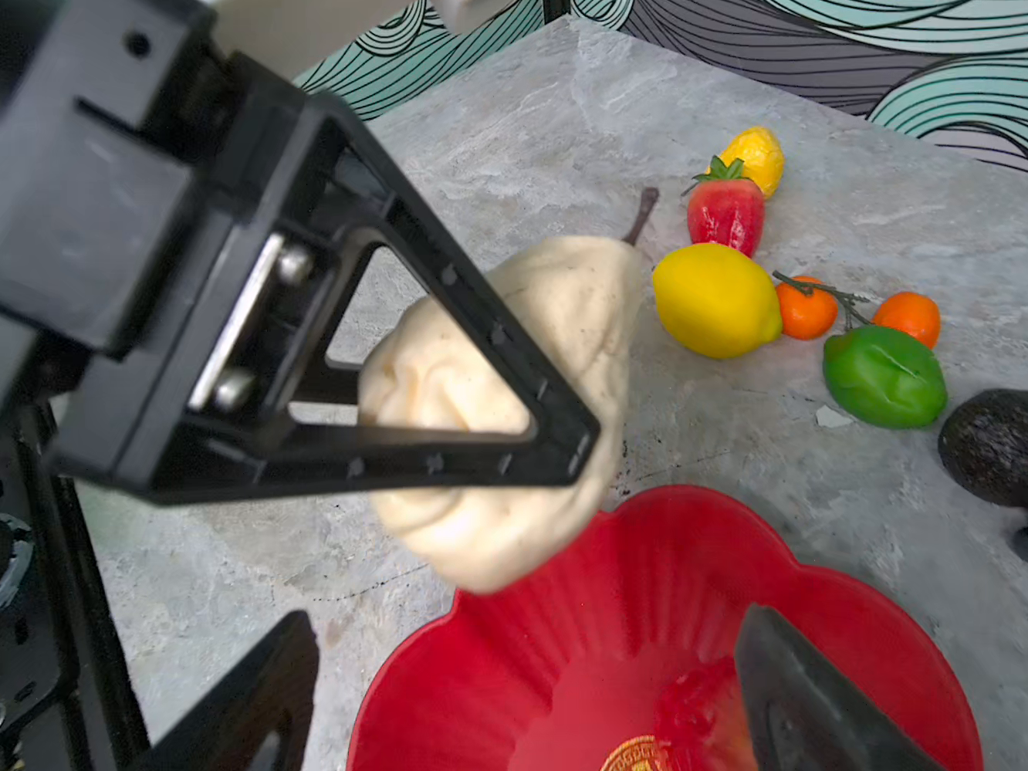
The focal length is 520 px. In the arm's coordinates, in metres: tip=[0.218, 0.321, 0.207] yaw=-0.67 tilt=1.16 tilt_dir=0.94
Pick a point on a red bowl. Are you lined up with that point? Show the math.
Red bowl: pixel (507, 699)
Spot straight below the gripper: (561, 740)
Offset right in the image ≈ -0.025 m
Offset up in the image ≈ 0.014 m
Image right, in the arm's axes = (cos(yaw), sin(yaw)) = (cos(-0.67), sin(-0.67)) = (0.784, -0.621)
Image up, in the arm's axes = (-sin(yaw), cos(yaw)) = (0.621, 0.784)
Move = offset right × image right + offset up × image up = -0.025 × (0.784, -0.621) + 0.014 × (0.621, 0.784) = (-0.011, 0.027) m
Goal = tip + move = (0.218, 0.321) + (-0.011, 0.027) = (0.207, 0.348) m
Distance to move = √((-0.011)² + 0.027²) = 0.029 m
Lined up (within 0.02 m)? 0.029 ≥ 0.02, so no
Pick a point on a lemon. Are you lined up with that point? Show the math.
Lemon: pixel (713, 291)
Spot straight below the gripper: (561, 740)
Offset right in the image ≈ 0.112 m
Offset up in the image ≈ 0.215 m
Image right, in the arm's axes = (cos(yaw), sin(yaw)) = (cos(-0.67), sin(-0.67)) = (0.784, -0.621)
Image up, in the arm's axes = (-sin(yaw), cos(yaw)) = (0.621, 0.784)
Move = offset right × image right + offset up × image up = 0.112 × (0.784, -0.621) + 0.215 × (0.621, 0.784) = (0.221, 0.099) m
Goal = tip + move = (0.218, 0.321) + (0.221, 0.099) = (0.439, 0.420) m
Distance to move = √(0.221² + 0.099²) = 0.242 m
Lined up (within 0.02 m)? 0.242 ≥ 0.02, so no
